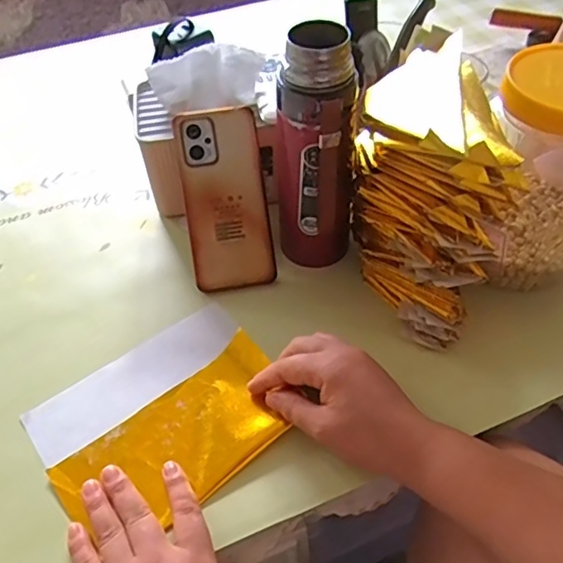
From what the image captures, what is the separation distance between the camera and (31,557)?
15.30 inches

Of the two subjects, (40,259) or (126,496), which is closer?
(126,496)

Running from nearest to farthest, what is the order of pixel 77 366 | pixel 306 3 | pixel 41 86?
pixel 77 366 < pixel 41 86 < pixel 306 3

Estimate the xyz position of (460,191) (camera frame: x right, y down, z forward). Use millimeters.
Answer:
(126, -63, 399)

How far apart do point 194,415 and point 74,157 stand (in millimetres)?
385

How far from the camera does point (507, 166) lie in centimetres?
35.9

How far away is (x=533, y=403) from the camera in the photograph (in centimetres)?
45.6

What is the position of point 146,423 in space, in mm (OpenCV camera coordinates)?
(-106, 112, 448)

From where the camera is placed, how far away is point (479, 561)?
391mm

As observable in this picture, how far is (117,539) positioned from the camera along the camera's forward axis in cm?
37.6

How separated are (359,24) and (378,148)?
204 millimetres

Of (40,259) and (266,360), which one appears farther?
(40,259)

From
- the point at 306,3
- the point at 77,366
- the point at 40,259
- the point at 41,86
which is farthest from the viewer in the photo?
the point at 306,3

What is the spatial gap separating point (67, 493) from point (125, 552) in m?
0.08

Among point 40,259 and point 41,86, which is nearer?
point 40,259

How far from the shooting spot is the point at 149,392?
47.2 cm

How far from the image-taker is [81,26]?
47.32 inches

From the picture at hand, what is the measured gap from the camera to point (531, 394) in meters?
0.46

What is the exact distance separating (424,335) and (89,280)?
1.038 ft

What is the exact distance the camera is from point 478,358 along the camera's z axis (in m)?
0.48

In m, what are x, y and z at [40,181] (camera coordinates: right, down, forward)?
(-0.275, -0.114, 0.650)

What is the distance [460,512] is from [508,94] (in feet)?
0.96

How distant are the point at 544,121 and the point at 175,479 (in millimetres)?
364
